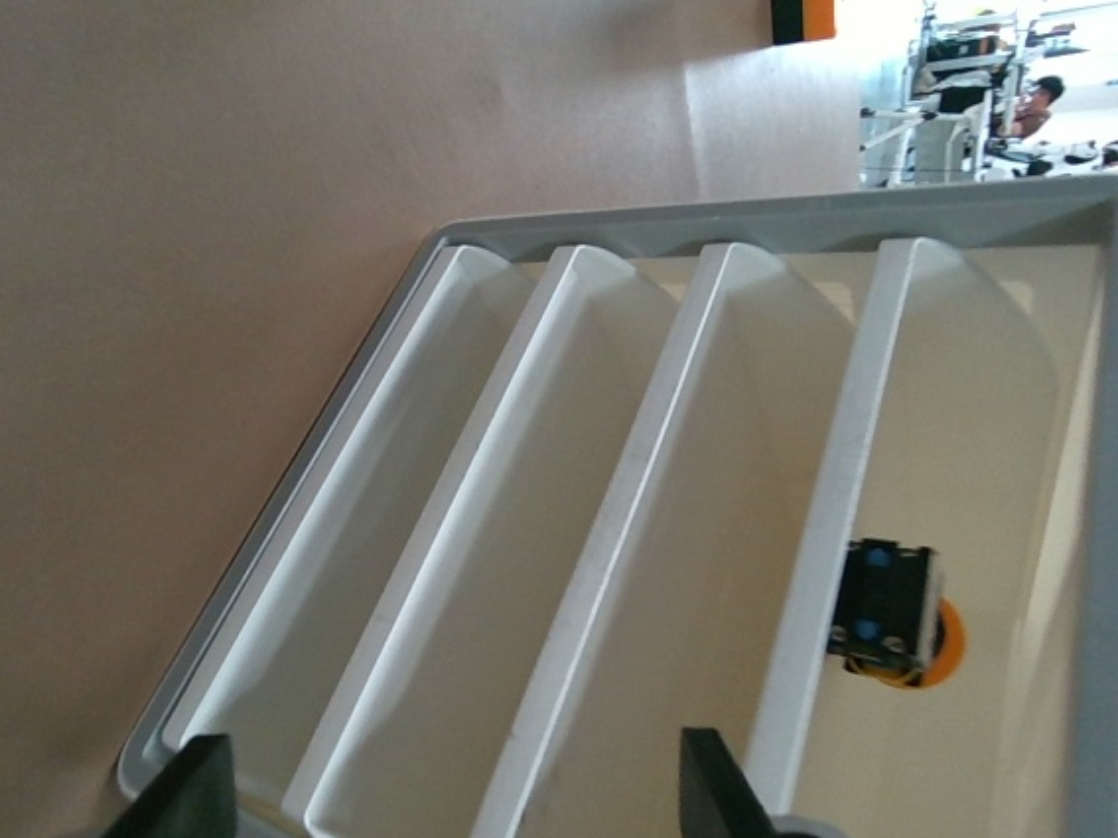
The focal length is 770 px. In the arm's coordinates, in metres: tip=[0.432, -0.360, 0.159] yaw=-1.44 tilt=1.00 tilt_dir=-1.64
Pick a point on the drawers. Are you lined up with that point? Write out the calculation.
Drawers: pixel (622, 570)
Going straight down, the gripper lands at: (62, 584)
Gap right in the image ≈ 0.098 m
Gap up in the image ≈ 0.003 m
Image right, in the arm's axes = (cos(yaw), sin(yaw)) = (cos(-1.44), sin(-1.44)) = (0.130, -0.991)
Image up, in the arm's axes = (-sin(yaw), cos(yaw)) = (0.991, 0.130)
Move = gap right × image right + gap up × image up = 0.098 × (0.130, -0.991) + 0.003 × (0.991, 0.130) = (0.016, -0.097) m
New position = tip + move = (0.432, -0.360) + (0.016, -0.097) = (0.448, -0.457) m
Distance to move = √(0.016² + (-0.097)²) = 0.098 m
Lined up (within 0.02 m)? 0.098 ≥ 0.02, so no
